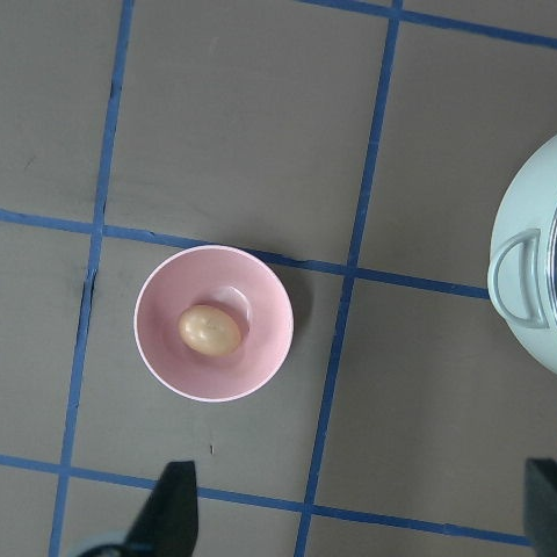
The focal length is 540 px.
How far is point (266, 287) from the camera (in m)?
0.48
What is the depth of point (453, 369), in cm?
51.9
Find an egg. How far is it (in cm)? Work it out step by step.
Pixel: (210, 330)
Endpoints: (181, 316), (238, 345)
Size in pixels = √((238 - 181)² + (345 - 316)²) = 64 px
Physical size ≈ 5.8 cm
Depth = focal length · physical size / size in pixels = 540 · 5.8 / 64 = 48.9 cm
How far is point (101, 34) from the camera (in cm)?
48.8
